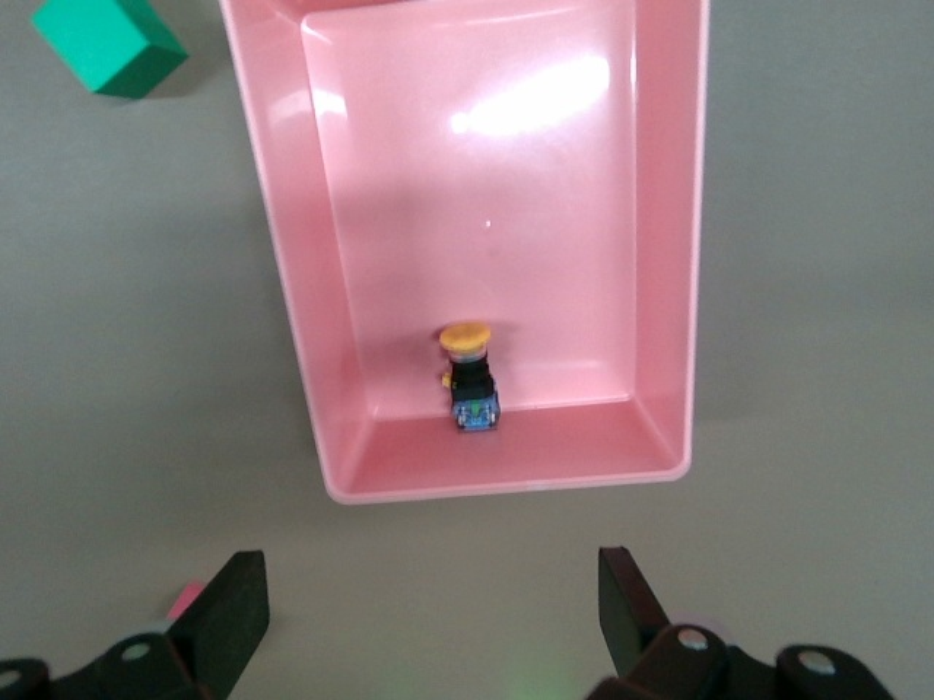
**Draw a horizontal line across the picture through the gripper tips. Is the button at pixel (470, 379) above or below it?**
above

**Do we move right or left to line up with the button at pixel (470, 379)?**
right

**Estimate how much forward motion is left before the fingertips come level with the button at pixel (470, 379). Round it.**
26 centimeters

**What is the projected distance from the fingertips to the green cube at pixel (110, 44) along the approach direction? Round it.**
19 centimeters

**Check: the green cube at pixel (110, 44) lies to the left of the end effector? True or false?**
true

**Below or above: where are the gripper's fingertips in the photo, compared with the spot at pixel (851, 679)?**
above

